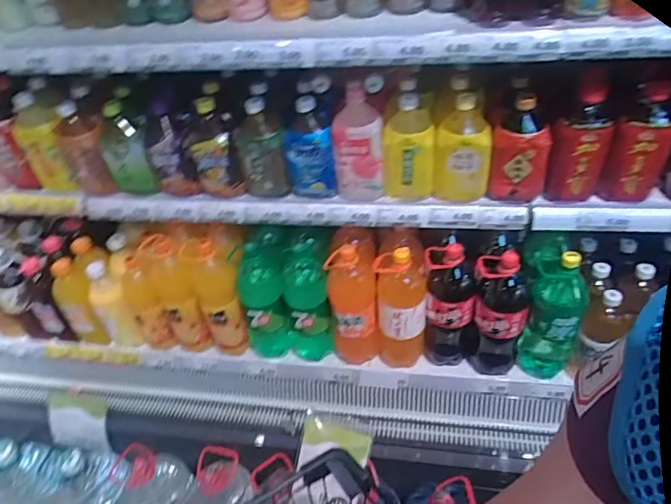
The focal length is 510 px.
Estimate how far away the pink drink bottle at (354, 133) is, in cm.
95.6
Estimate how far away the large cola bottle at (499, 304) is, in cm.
106.6
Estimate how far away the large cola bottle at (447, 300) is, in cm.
110.6
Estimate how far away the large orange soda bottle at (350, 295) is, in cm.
114.3
